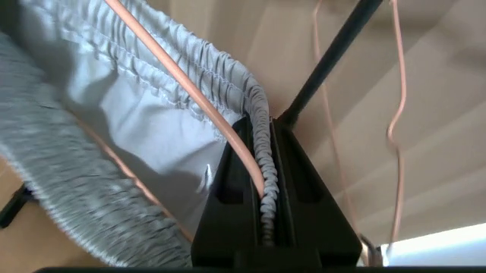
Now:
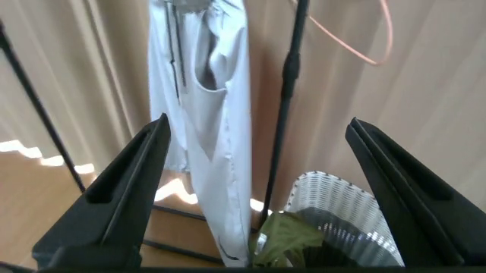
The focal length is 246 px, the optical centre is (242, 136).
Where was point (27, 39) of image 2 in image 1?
out of view
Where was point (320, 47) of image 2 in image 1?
[311, 72]
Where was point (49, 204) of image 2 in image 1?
out of view
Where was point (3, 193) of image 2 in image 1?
out of view
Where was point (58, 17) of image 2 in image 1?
out of view
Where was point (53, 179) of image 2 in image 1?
out of view
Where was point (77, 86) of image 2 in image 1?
out of view
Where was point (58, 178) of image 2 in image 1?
out of view
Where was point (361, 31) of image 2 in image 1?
[358, 67]
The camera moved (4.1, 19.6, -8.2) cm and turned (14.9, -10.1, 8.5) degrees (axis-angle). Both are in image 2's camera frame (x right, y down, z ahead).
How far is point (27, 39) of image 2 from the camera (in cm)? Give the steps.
Match in image 1: out of view, so can't triangulate
Depth ~ 72.4 cm
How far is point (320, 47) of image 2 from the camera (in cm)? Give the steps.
Match in image 1: (311, 72)
Lens distortion: small
Without the rotation = (311, 72) rotated by (-14.9, 10.1, -8.5) degrees = (351, 122)
Disparity in y = 122 - 47 = 75 px
Pixels from centre = 122 - 136 = -14 px
Depth = (focal length * move down - pixels from centre * move ahead) / disparity = (246 * 19.6 - (-14) * (-8.2)) / 75 = (4821.6 - 114.8) / 75 = 4706.8 / 75 = 62.8 cm
